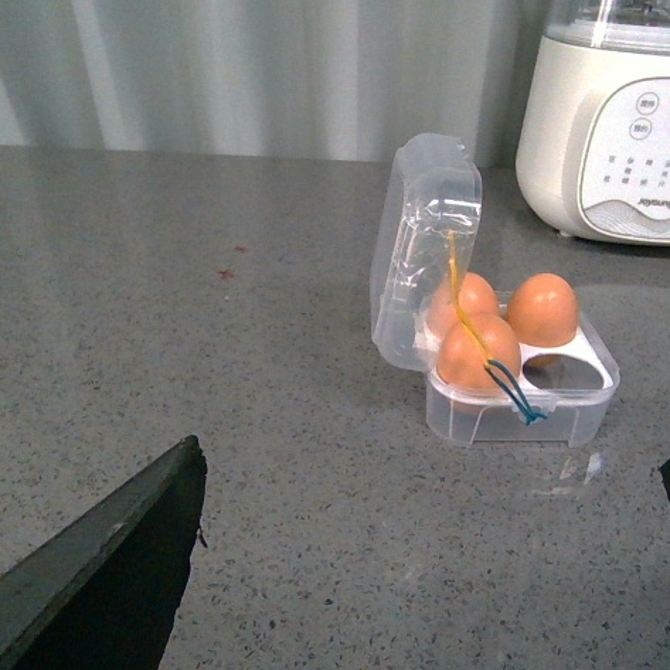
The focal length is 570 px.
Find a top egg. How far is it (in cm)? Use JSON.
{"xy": [544, 312], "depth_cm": 31.1}
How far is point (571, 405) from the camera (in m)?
0.277
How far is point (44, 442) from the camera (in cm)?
27.9
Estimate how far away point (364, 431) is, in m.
0.297
